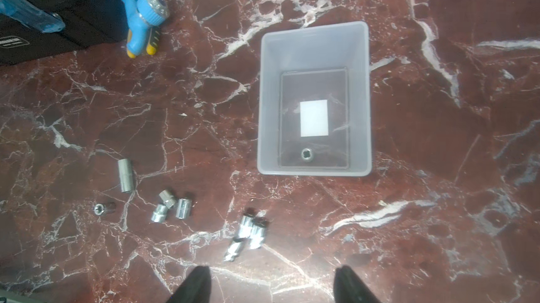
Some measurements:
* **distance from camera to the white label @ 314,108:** 28.4 cm
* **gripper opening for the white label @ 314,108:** 3.6 cm
